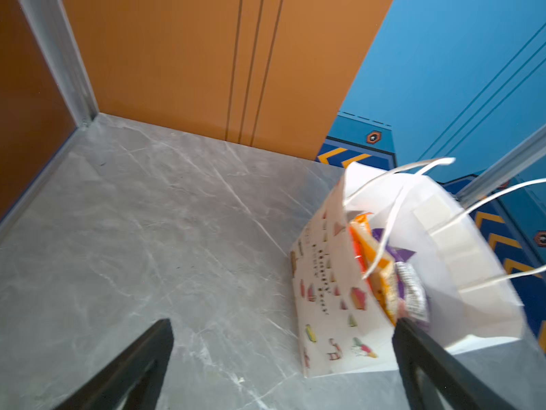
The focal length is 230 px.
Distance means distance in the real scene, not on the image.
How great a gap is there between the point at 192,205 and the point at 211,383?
0.999 ft

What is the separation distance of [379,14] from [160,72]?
479mm

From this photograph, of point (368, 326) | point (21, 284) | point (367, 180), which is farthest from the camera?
point (21, 284)

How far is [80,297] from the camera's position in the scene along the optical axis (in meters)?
0.372

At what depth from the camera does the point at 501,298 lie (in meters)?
0.245

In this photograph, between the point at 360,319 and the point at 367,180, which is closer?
the point at 360,319

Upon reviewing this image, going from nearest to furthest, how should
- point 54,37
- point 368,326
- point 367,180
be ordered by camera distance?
1. point 368,326
2. point 367,180
3. point 54,37

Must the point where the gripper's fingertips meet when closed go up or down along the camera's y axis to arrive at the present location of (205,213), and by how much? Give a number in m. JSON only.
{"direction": "up", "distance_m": 0.033}

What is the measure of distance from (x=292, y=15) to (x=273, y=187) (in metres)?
0.342

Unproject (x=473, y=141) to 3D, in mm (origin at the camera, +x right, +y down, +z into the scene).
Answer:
(602, -176, 653)

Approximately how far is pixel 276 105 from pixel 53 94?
1.542 ft

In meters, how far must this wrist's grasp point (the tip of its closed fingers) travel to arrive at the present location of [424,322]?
0.225

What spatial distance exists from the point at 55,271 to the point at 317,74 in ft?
1.987

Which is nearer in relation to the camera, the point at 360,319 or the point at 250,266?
the point at 360,319

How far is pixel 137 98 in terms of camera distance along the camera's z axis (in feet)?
1.900

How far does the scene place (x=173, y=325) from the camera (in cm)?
37.9

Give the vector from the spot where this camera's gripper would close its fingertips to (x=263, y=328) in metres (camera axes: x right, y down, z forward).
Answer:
(-0.019, 0.153, 0.311)

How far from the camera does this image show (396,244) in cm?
34.8

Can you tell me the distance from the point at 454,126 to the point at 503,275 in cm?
52.7

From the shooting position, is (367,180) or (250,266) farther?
(250,266)

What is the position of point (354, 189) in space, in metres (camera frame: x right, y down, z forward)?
(0.107, -0.019, 0.292)

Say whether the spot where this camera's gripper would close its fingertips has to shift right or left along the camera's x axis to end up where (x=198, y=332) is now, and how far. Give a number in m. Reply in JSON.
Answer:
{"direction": "left", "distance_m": 0.124}

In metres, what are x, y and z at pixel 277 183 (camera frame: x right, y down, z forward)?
(0.012, -0.053, 0.605)

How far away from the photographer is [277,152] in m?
0.673

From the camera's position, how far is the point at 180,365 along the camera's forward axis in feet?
1.160

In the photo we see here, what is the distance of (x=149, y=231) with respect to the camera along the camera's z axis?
1.488ft

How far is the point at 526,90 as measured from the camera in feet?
1.753
